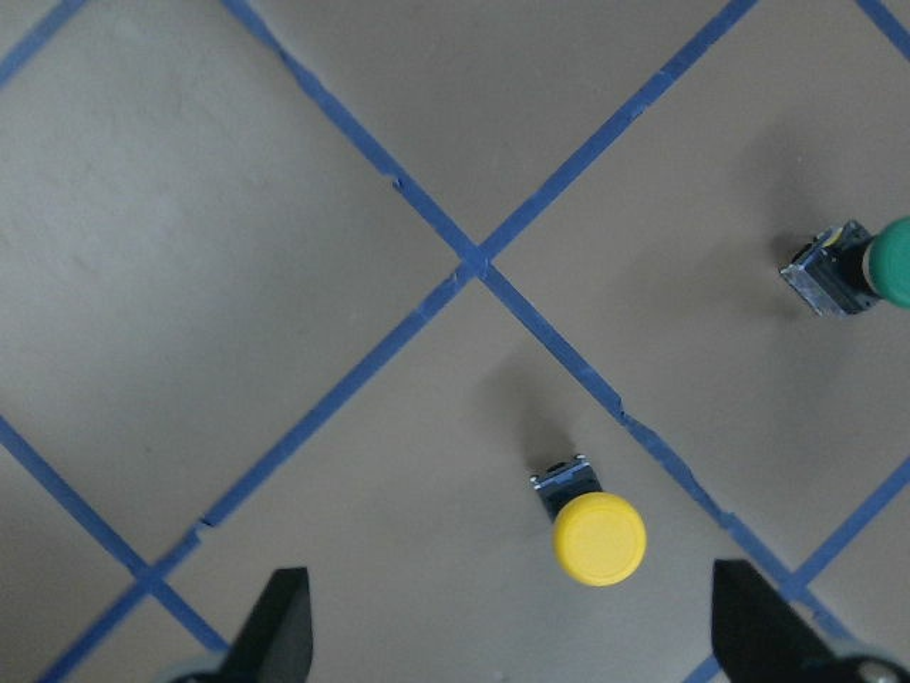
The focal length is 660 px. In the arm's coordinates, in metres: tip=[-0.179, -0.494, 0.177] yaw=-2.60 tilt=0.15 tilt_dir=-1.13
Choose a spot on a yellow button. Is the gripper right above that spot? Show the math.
Yellow button: pixel (599, 530)
Spot straight below the gripper: (477, 464)
Gap right in the image ≈ 0.049 m
Gap up in the image ≈ -0.018 m
Image right, in the arm's axes = (cos(yaw), sin(yaw)) = (cos(-2.60), sin(-2.60)) = (-0.857, -0.516)
Image up, in the arm's axes = (-sin(yaw), cos(yaw)) = (0.516, -0.857)
Move = gap right · image right + gap up · image up = 0.049 · (-0.857, -0.516) + (-0.018) · (0.516, -0.857) = (-0.051, -0.010) m
New position = tip + move = (-0.179, -0.494) + (-0.051, -0.010) = (-0.230, -0.504) m
Length of the move = √((-0.051)² + (-0.010)²) = 0.052 m
Lined up (within 0.02 m)? 0.052 ≥ 0.02, so no
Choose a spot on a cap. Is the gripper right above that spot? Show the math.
Cap: pixel (889, 252)
Spot straight below the gripper: (477, 464)
Gap right in the image ≈ 0.172 m
Gap up in the image ≈ 0.096 m
Image right, in the arm's axes = (cos(yaw), sin(yaw)) = (cos(-2.60), sin(-2.60)) = (-0.857, -0.516)
Image up, in the arm's axes = (-sin(yaw), cos(yaw)) = (0.516, -0.857)
Move = gap right · image right + gap up · image up = 0.172 · (-0.857, -0.516) + 0.096 · (0.516, -0.857) = (-0.098, -0.171) m
New position = tip + move = (-0.179, -0.494) + (-0.098, -0.171) = (-0.277, -0.665) m
Length of the move = √((-0.098)² + (-0.171)²) = 0.197 m
Lined up (within 0.02 m)? 0.197 ≥ 0.02, so no
